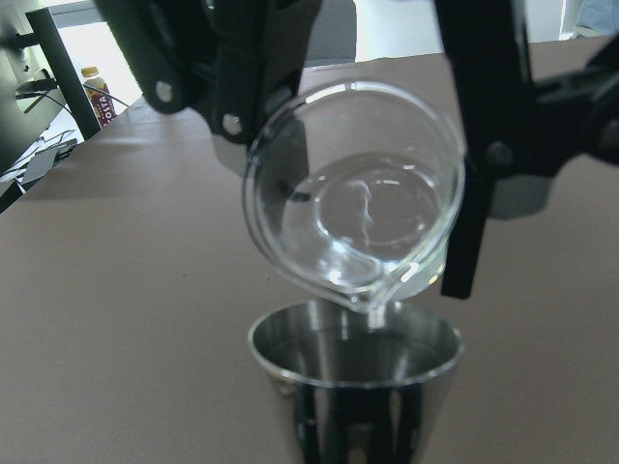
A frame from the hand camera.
Operator: What distance separates the surface at (202, 256) from the camera?
Robot: 51.1cm from the camera.
Operator: What distance separates the surface at (216, 281) from the camera?
Robot: 47.0cm from the camera.
Operator: What distance separates the surface at (216, 174) from the camera?
Robot: 68.2cm from the camera.
Operator: What distance separates the surface at (66, 304) from the camera?
Robot: 47.2cm from the camera.
